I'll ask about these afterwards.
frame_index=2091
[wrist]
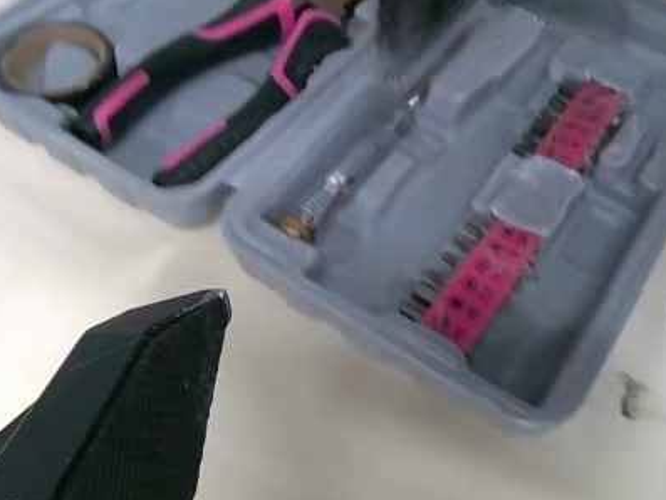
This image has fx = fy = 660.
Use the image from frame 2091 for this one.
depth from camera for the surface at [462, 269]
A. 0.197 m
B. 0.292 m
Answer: A. 0.197 m
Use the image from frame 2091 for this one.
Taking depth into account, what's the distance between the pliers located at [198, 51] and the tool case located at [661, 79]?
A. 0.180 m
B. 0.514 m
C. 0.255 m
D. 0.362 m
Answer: A. 0.180 m
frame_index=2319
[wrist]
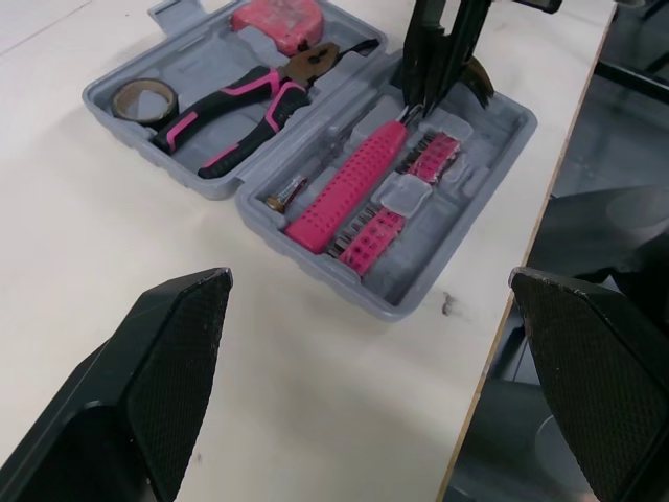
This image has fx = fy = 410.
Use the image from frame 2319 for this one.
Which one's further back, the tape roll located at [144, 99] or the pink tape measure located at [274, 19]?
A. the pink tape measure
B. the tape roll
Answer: A. the pink tape measure
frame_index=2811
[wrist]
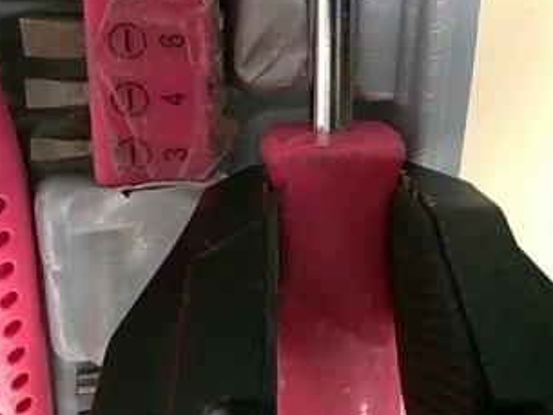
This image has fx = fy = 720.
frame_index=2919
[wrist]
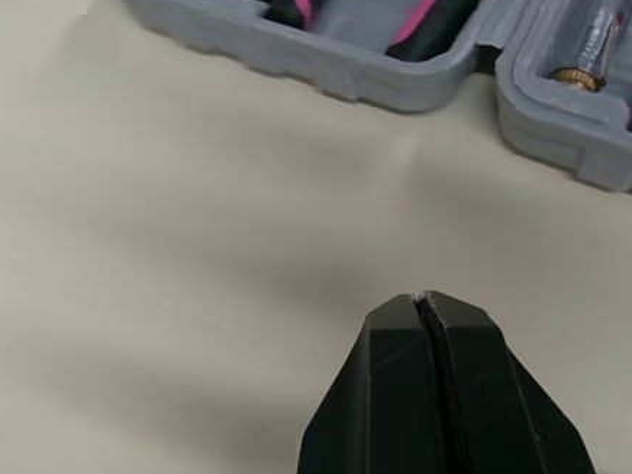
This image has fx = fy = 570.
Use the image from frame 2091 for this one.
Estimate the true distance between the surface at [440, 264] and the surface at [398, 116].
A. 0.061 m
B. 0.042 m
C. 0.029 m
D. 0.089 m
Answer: A. 0.061 m
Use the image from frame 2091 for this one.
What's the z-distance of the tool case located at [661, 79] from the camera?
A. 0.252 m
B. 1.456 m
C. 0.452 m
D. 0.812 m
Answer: A. 0.252 m
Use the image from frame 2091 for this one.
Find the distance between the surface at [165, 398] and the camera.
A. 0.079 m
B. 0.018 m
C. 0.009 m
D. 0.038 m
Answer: A. 0.079 m
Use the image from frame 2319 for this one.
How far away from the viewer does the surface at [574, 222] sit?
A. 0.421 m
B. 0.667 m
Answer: A. 0.421 m
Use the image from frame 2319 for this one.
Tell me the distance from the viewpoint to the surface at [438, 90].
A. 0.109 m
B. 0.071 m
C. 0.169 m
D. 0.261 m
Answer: D. 0.261 m
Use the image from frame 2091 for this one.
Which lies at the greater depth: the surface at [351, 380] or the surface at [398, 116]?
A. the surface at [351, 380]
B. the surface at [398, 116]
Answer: B. the surface at [398, 116]
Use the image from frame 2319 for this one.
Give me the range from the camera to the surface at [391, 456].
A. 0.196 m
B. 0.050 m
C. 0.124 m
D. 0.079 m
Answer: A. 0.196 m
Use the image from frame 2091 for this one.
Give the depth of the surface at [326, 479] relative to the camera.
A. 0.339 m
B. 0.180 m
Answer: B. 0.180 m
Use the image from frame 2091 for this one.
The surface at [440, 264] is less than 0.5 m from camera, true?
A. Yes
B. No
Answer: A. Yes
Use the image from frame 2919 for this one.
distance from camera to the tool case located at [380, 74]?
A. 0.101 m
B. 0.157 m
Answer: B. 0.157 m
